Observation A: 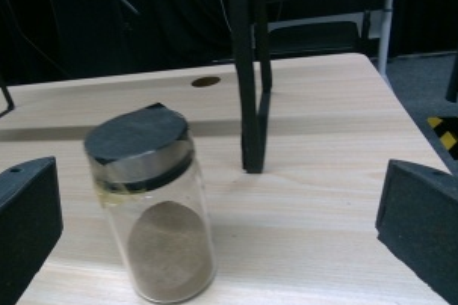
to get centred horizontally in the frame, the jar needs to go right.
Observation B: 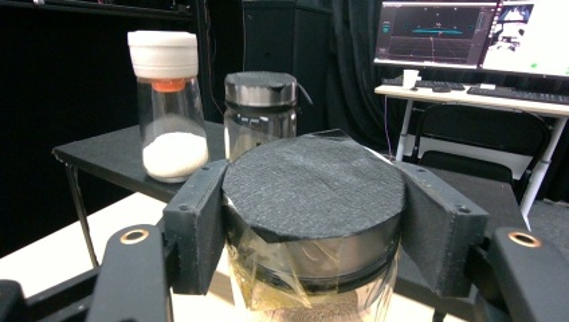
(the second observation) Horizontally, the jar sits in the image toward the left.
